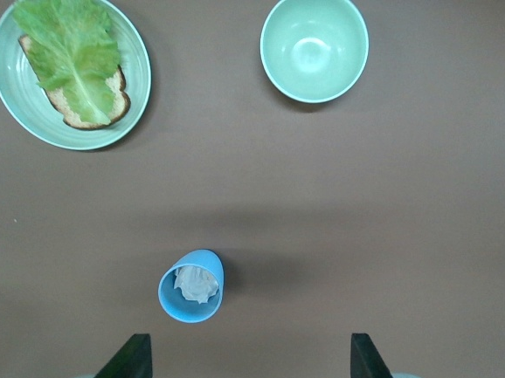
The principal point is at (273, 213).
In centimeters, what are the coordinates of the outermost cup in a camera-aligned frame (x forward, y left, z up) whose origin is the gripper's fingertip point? (28.6, 10.3, -6.9)
